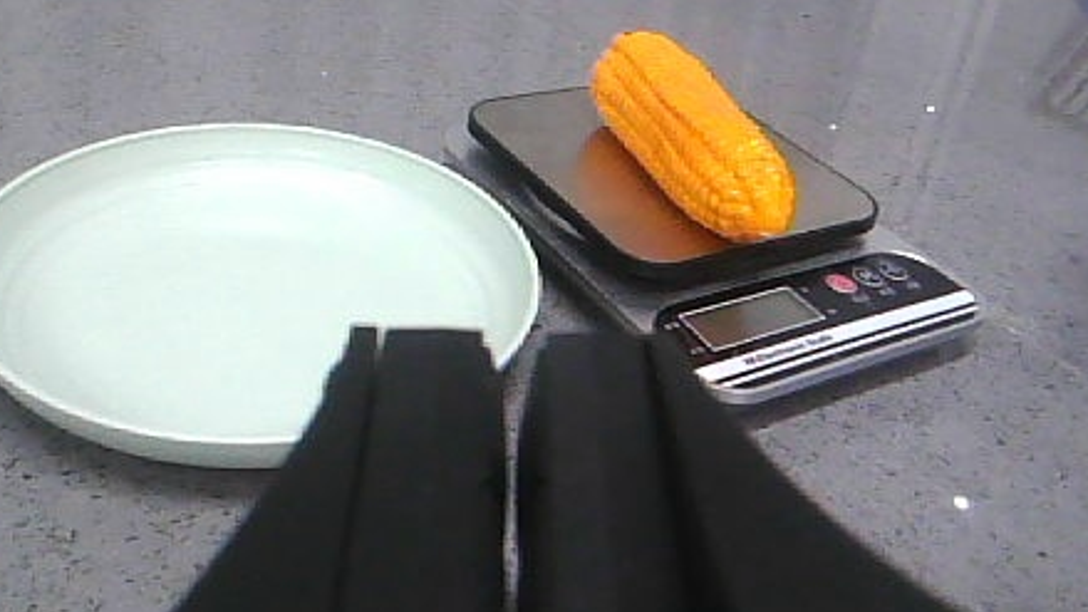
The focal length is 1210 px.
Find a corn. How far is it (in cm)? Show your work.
Pixel: (670, 110)
Edge pixels: (652, 175), (734, 103)
Apparent span = √((734 - 652)² + (175 - 103)²) = 109 px
True span ≈ 4.4 cm
Depth = focal length × true span / apparent span = 1210 × 4.4 / 109 = 48.8 cm
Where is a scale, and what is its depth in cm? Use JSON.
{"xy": [811, 303], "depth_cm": 45.5}
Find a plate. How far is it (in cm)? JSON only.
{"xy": [162, 288], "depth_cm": 43.7}
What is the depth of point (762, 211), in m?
0.45
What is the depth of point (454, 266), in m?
0.48
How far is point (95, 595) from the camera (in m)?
0.32
